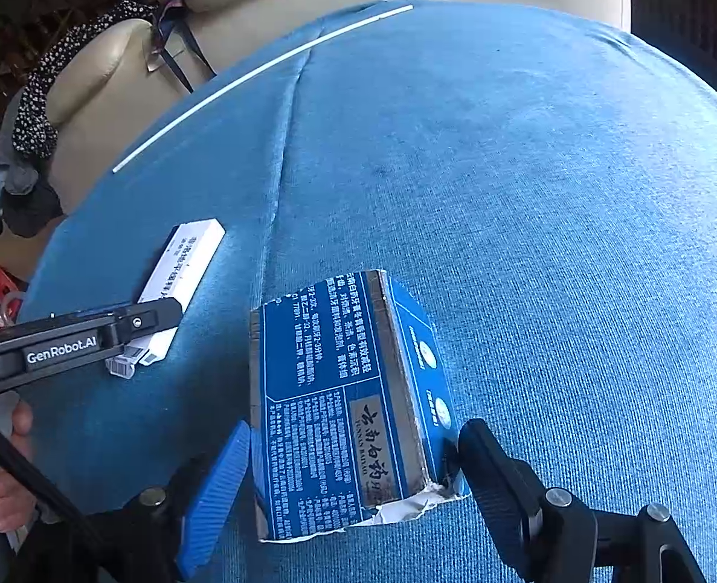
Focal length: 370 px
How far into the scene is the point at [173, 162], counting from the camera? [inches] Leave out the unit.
15.1
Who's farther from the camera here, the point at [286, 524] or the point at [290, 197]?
point at [290, 197]
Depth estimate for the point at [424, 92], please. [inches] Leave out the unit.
11.2
